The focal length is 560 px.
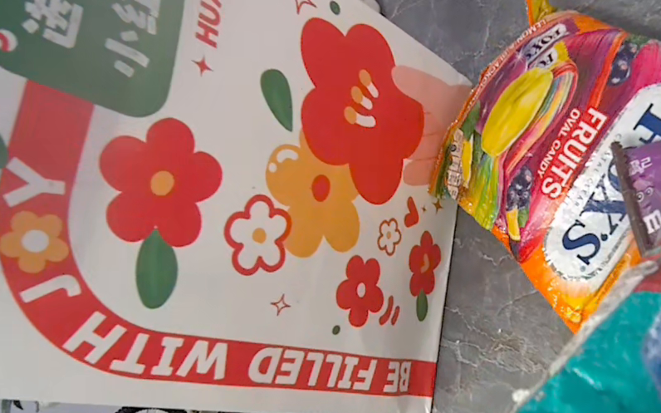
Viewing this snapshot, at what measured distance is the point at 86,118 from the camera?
219 mm

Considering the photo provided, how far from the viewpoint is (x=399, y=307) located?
318 millimetres

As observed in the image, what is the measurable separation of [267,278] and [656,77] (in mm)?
198

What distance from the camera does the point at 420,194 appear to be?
0.334 metres

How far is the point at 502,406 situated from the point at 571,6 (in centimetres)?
22.5

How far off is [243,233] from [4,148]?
8.7 cm

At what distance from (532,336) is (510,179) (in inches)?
3.13

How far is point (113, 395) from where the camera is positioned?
0.237m

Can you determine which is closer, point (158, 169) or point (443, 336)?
point (158, 169)

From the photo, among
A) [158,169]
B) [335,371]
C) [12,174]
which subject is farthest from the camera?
[335,371]

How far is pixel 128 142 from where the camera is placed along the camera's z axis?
227 millimetres

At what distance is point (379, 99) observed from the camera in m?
0.312

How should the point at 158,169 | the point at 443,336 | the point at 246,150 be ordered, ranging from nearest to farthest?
the point at 158,169, the point at 246,150, the point at 443,336

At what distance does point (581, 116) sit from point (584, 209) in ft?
0.141

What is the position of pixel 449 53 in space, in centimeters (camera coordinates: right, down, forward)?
(9.2, -10.6, 41.6)

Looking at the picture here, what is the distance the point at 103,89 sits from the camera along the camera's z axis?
22.2 centimetres

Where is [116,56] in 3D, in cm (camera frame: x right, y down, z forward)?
(-7.2, -4.9, 22.4)

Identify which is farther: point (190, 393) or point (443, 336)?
point (443, 336)

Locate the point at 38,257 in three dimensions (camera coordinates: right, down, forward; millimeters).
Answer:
(-95, 17, 215)

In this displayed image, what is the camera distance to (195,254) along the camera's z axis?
0.244 m

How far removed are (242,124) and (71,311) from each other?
0.305 feet

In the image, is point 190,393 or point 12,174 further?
point 190,393

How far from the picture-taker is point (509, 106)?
291 mm
